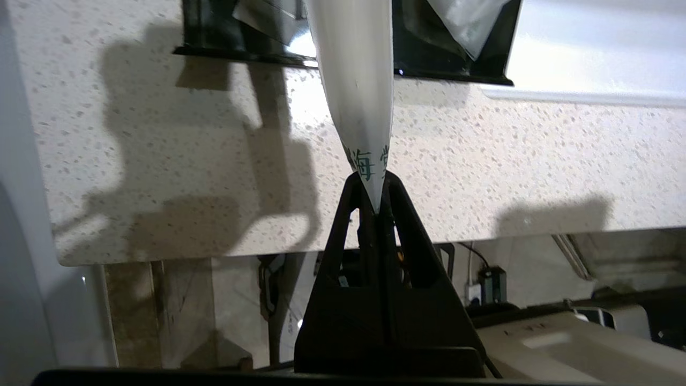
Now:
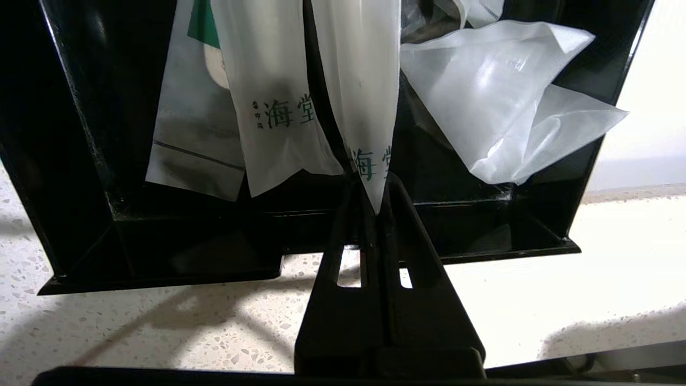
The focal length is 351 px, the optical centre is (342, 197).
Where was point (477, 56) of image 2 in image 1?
out of view
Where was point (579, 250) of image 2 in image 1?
[512, 83]
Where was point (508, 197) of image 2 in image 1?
[467, 73]
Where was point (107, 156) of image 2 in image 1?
out of view
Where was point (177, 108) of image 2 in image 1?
out of view
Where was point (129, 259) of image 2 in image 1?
[224, 51]
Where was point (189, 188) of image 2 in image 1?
[259, 30]
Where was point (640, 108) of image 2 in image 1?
[546, 29]
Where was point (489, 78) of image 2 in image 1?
out of view
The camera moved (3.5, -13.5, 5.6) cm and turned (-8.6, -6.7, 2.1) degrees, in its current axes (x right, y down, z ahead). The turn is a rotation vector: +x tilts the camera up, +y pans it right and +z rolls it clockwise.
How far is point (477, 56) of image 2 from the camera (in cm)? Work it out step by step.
Match in image 1: out of view, so can't triangulate
Depth ≈ 12.1 cm
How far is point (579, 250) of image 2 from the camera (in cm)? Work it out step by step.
Match in image 1: (512, 83)
Lens distortion: small
With the camera's turn undone = (512, 83) rotated by (8.6, 6.7, -2.1) degrees = (574, 3)
Disparity in y = 3 − 250 = -247 px
Pixels from centre = 3 − 197 = -194 px
Depth = (focal length × move down − pixels from centre × move ahead) / disparity = (351 × (-13.5) − (-194) × 5.6) / (-247) = (-4738.5 − (-1086.4)) / (-247) = -3652.1 / (-247) = 14.8 cm
